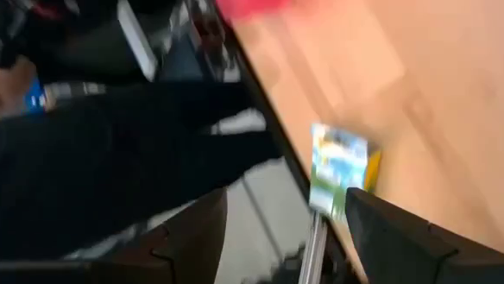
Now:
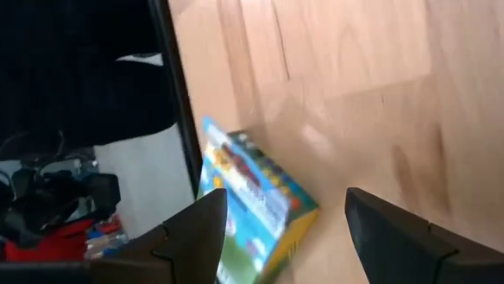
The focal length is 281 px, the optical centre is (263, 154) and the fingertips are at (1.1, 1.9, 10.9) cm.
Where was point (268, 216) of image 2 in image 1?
[357, 159]
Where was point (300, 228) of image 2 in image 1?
[375, 161]
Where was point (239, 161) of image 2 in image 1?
[335, 138]
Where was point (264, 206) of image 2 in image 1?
[353, 155]
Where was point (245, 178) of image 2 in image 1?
[340, 145]
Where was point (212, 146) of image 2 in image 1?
[317, 139]
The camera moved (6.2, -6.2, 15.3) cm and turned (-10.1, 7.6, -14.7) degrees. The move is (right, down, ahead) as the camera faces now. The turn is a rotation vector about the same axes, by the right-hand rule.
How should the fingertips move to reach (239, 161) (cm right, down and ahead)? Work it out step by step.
Match in image 1: (335, 138)
Lens distortion: small
Corrected for the turn = (335, 138) rotated by (10.1, -7.6, 14.7) degrees = (306, 103)
Parallax in x = 306 - 239 = 67 px
Pixels from centre = 306 - 263 = 43 px
Depth = (focal length * move right - pixels from centre * move ahead) / parallax = (281 * 6.2 - 43 * 15.3) / 67 = (1742.2 - 657.9) / 67 = 1084.3 / 67 = 16.2 cm
Right of the camera = (x - centre x) * depth / focal length = (239 - 263) * 16.2 / 281 = -1.4 cm
Down from the camera = (y - centre y) * depth / focal length = (161 - 154) * 16.2 / 281 = 0.4 cm
From the fingertips = (right, down, depth) - fingertips = (-1.4, 0.4, 16.2) - (1.1, 1.9, 10.9) = (-2.5, -1.5, 5.3) cm
Would closing now pinch that exact spot? no
